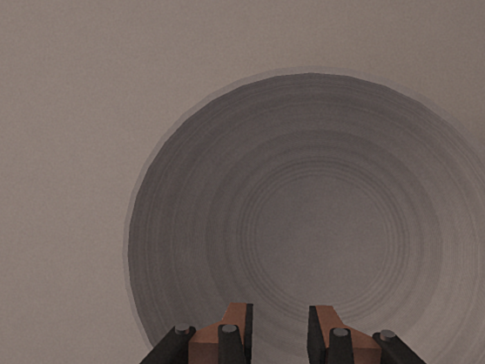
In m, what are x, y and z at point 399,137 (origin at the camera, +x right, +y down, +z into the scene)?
(0.074, -0.021, 0.202)

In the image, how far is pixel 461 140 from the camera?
168 mm

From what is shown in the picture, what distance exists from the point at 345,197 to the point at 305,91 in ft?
0.231

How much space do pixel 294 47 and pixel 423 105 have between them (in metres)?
0.095

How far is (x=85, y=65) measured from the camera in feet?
0.918

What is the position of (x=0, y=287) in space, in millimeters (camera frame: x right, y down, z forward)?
(-177, 77, 322)

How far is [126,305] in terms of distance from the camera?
292 mm

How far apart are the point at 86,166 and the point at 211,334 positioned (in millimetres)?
184

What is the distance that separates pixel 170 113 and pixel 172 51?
37 mm

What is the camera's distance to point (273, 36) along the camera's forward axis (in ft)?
0.797

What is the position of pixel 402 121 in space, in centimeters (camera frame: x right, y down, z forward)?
(7.2, -2.7, 19.1)

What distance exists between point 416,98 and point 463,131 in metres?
0.022

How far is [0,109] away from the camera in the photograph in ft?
0.994

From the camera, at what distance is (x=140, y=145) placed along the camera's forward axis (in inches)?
10.83

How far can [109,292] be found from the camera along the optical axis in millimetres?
295

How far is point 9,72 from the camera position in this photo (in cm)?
29.7

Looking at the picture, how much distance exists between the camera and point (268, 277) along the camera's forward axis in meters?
0.256

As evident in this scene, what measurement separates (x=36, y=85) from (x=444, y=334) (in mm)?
285
